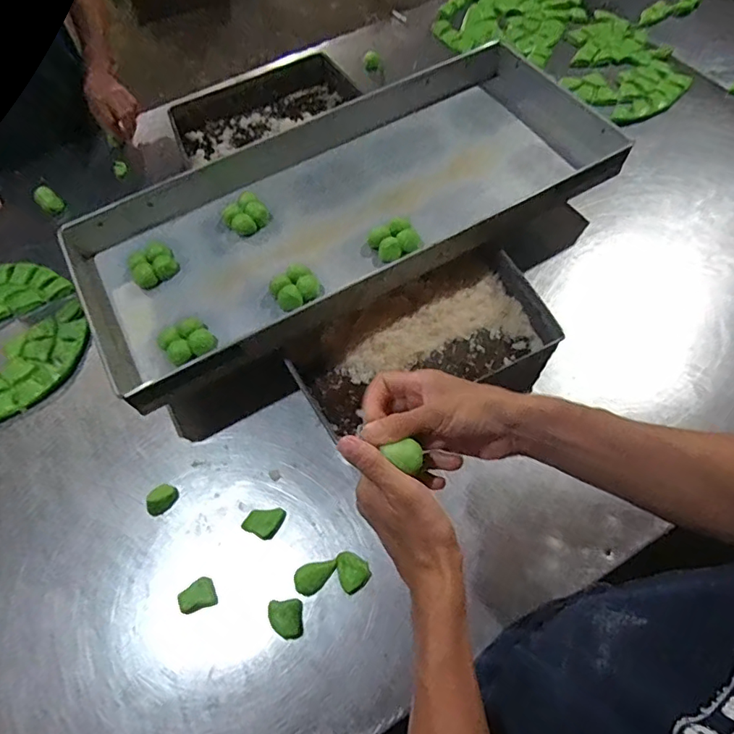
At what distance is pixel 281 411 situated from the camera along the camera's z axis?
745 millimetres

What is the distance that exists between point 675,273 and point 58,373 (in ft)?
3.208

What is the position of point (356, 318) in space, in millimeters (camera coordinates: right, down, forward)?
(-16, -72, 764)

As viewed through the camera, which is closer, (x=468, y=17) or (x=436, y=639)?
(x=436, y=639)

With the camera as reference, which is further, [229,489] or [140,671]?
[229,489]

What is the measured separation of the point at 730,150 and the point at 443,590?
0.950m

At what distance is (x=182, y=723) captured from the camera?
0.560 metres

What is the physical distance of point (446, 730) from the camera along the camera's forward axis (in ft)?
1.036

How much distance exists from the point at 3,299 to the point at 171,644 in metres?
0.629

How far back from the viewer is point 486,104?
895 mm

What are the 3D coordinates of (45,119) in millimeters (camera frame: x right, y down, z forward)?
(-627, -483, 995)

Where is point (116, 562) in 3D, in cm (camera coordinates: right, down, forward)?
(-31.7, 24.7, 64.3)

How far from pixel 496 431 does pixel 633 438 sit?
4.03 inches

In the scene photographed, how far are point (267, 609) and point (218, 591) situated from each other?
6.9 centimetres

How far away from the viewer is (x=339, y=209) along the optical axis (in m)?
0.824

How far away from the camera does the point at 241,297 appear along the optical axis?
77.0cm

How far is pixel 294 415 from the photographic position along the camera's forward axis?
0.739m

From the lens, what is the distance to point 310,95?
1.047 m

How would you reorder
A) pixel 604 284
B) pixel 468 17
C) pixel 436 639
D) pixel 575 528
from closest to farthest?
pixel 436 639 → pixel 575 528 → pixel 604 284 → pixel 468 17

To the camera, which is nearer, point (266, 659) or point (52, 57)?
point (266, 659)

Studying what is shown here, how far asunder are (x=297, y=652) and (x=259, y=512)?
16.9 centimetres

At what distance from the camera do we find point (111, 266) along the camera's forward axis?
2.565 feet

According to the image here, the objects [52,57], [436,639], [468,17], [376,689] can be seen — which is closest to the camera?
[436,639]
